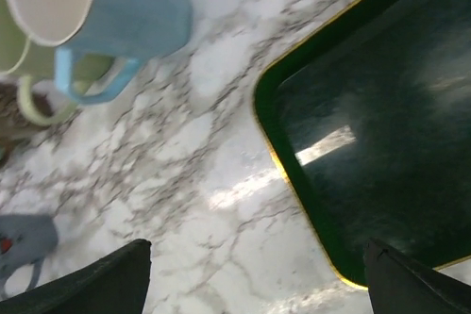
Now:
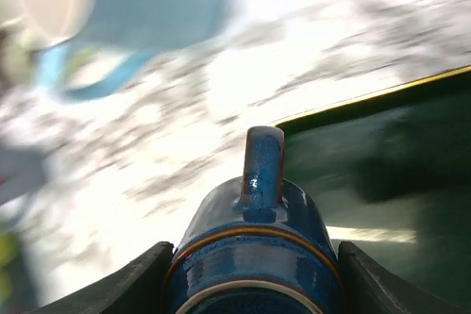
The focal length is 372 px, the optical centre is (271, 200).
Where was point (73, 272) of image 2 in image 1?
out of view
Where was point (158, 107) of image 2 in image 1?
[152, 120]
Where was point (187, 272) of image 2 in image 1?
moved
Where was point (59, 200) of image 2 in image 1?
[74, 253]
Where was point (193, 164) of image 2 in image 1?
[194, 155]
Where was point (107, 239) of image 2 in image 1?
hidden
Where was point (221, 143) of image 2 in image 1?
[214, 126]
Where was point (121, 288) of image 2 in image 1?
on the gripper
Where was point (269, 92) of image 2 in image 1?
[243, 66]
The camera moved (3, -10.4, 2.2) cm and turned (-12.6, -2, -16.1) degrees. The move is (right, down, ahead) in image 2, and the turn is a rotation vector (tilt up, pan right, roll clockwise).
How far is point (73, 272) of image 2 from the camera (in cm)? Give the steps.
Same point in image 1: out of view, so can't triangulate
Depth ≈ 47.1 cm
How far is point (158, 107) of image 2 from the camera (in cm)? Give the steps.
Same point in image 1: (152, 120)
Lens distortion: small
Without the rotation = (152, 120) rotated by (12.6, 2, 16.1) degrees = (197, -1)
Shift in y = -1 − 107 = -108 px
Pixels from centre = -1 − 200 = -201 px
Depth = (focal length × move down − pixels from centre × move ahead) / shift = (372 × (-10.4) − (-201) × 2.2) / (-108) = (-3868.8 − (-442.2)) / (-108) = -3426.6 / (-108) = 31.7 cm
